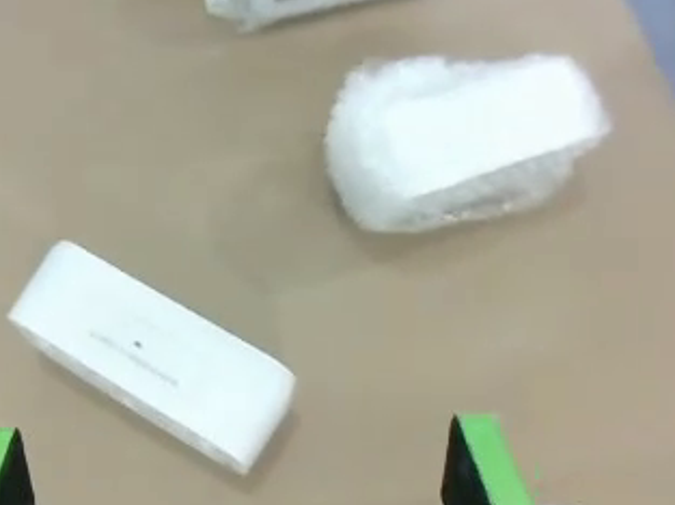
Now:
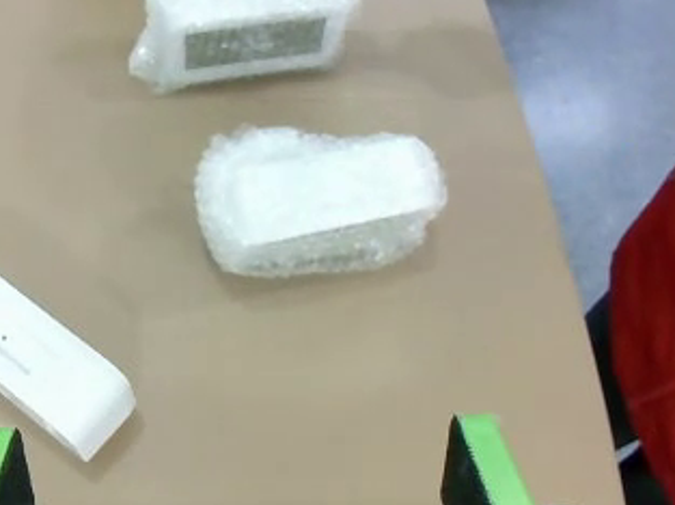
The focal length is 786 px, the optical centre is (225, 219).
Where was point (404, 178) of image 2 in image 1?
[565, 103]
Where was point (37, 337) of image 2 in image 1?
[181, 340]
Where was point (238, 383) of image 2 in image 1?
[400, 357]
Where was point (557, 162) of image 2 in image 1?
hidden
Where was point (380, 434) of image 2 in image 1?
[561, 396]
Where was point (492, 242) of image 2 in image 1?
[636, 168]
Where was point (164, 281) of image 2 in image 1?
[295, 248]
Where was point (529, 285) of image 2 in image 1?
out of view
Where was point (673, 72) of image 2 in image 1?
out of view
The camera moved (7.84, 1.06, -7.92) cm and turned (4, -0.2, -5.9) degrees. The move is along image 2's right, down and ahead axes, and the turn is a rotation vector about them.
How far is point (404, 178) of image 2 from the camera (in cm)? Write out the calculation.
Same point in image 1: (565, 103)
Lens distortion: too large to triangulate
Depth ≈ 47.3 cm
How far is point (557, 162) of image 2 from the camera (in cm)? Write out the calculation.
Same point in image 1: hidden, so can't triangulate
Depth ≈ 171.3 cm
